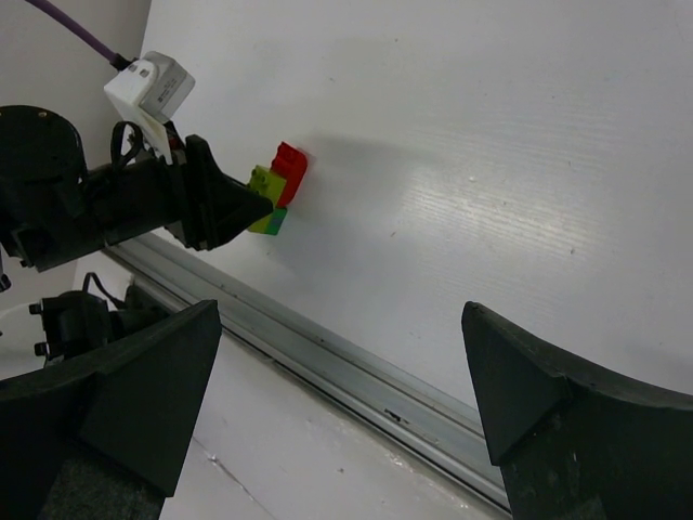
By how much should the gripper move forward to bring its tips level with the red lego at (289,165)? Reply in plain English. About 268 mm, forward only.
can u tell if the red lego at (289,165) is left or right of gripper
Reply in plain English. It's left for the red lego at (289,165).
